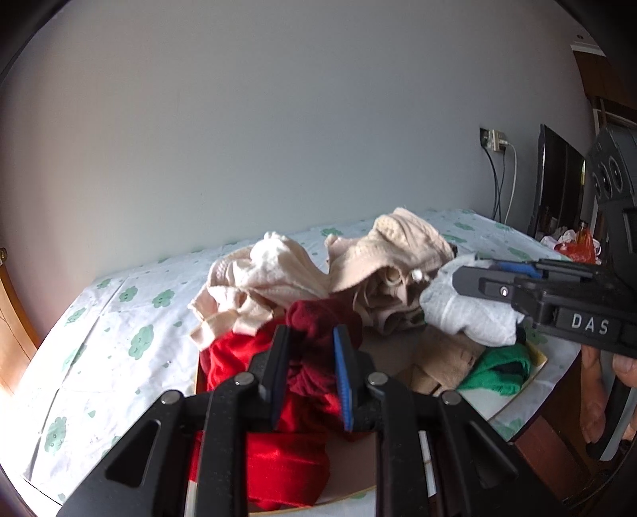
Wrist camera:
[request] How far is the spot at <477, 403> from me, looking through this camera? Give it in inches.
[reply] The depth is 5.9in.
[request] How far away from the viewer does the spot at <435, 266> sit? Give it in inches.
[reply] 7.2in or so.
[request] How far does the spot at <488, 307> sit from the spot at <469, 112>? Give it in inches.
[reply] Roughly 32.6in.
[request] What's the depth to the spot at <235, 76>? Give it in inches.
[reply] Around 15.7in.
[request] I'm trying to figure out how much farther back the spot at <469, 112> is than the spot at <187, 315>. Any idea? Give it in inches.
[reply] It's 9.6in deeper.
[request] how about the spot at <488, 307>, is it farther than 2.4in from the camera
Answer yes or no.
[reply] Yes.
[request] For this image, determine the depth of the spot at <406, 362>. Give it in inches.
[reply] The camera is 8.5in from the spot at <406, 362>.
